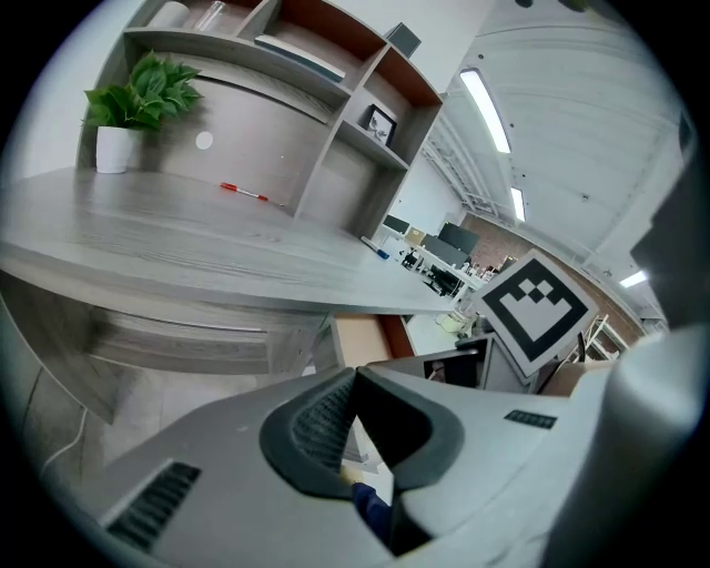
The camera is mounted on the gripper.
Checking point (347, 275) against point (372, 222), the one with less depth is point (347, 275).
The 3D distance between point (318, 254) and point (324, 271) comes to 5 cm.
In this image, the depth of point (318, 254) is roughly 25 cm.
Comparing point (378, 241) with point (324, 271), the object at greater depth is point (378, 241).
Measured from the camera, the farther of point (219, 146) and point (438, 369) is point (219, 146).
